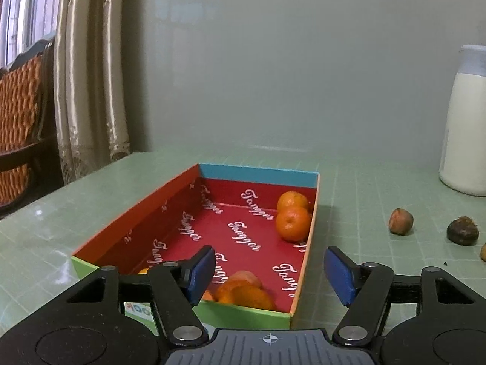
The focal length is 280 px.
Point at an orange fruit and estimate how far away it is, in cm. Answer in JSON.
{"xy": [292, 223], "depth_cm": 28.9}
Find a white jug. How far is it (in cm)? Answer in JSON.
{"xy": [481, 102], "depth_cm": 35.4}
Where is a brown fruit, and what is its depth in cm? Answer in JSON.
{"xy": [401, 220], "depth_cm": 30.1}
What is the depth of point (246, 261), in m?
0.267
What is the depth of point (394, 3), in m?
0.449
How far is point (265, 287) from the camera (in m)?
0.233
